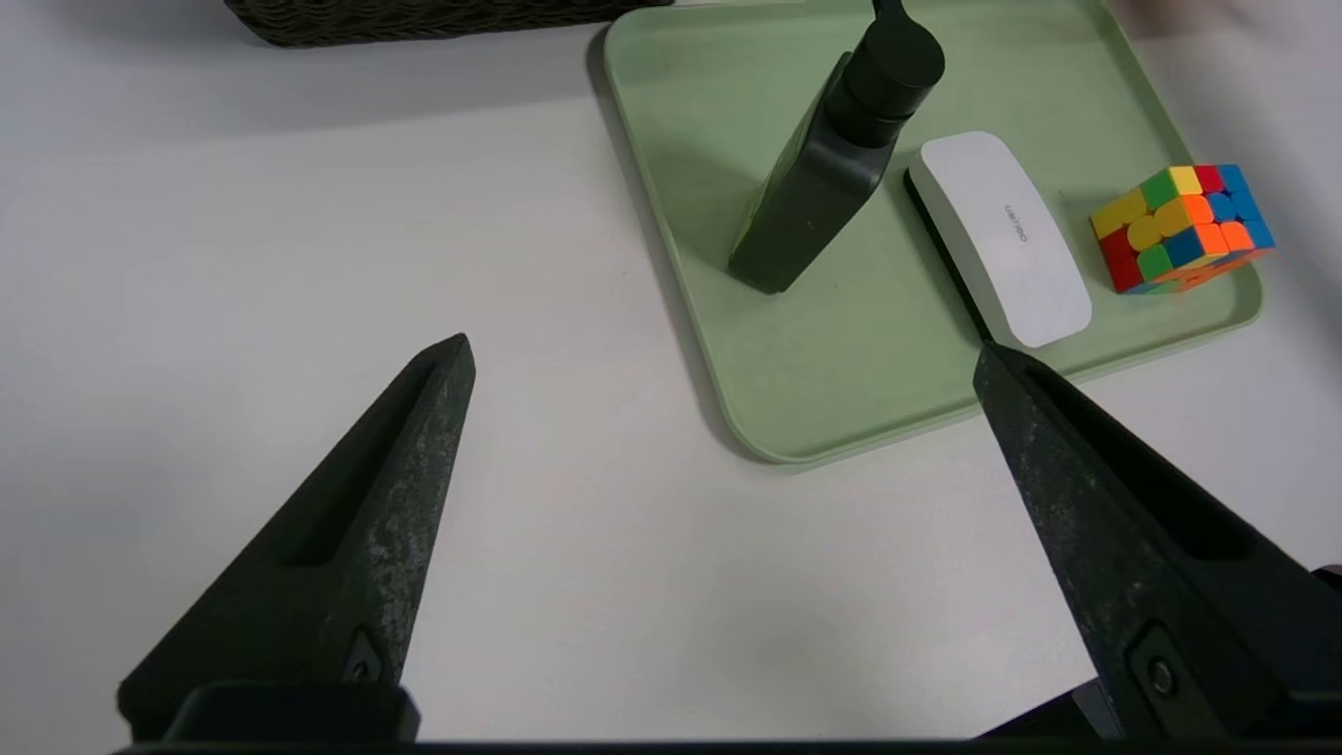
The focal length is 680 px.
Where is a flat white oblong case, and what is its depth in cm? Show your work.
Location: (998, 233)
Opposite edges: (949, 136), (1056, 342)
Size in the image = √((1056 - 949)² + (342 - 136)²) = 232 px
Actual size ≈ 13.0 cm
Depth = focal length × actual size / size in the image = 680 × 13.0 / 232 = 38.1 cm
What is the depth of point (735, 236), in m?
0.358
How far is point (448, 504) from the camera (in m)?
0.287
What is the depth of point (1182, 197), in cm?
36.8
